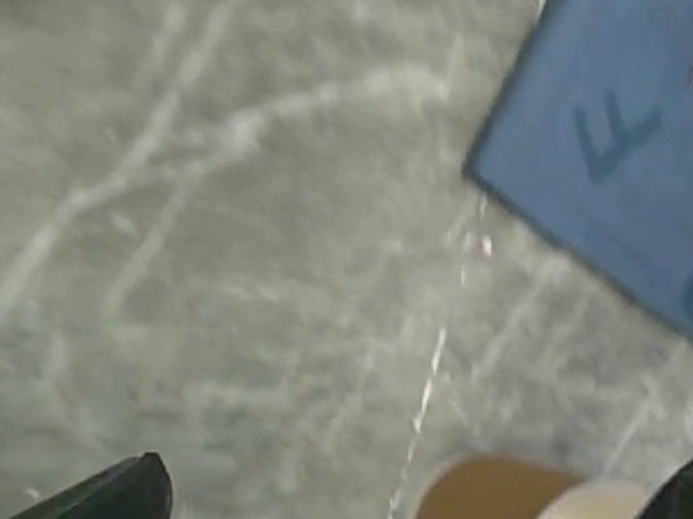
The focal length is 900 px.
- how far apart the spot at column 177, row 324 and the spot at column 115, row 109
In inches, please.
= 3.1
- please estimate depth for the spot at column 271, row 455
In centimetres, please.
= 36.0
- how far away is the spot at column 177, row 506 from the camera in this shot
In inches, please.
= 13.5
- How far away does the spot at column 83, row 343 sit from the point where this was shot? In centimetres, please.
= 32.4
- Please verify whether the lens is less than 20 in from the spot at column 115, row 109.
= Yes
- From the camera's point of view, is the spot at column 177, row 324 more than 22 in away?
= No
